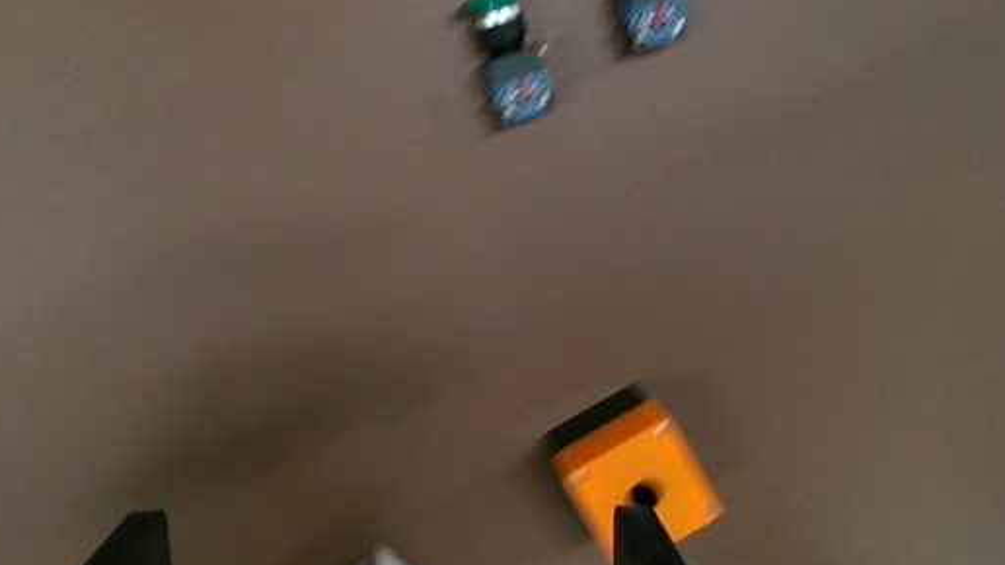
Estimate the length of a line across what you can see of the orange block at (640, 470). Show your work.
Actual size ≈ 7.9 cm
Edge pixels: (577, 506), (687, 444)
Apparent size = √((687 − 577)² + (506 − 444)²) = 126 px
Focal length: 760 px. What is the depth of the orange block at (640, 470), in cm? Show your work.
Depth = focal length × actual size / apparent size = 760 × 7.9 / 126 = 47.7 cm
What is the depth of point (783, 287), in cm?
51.5
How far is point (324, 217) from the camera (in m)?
0.483
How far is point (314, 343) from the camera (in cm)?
49.8
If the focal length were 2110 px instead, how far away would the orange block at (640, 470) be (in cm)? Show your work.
Depth = focal length × actual size / apparent size = 2110 × 7.9 / 126 = 132.3 cm
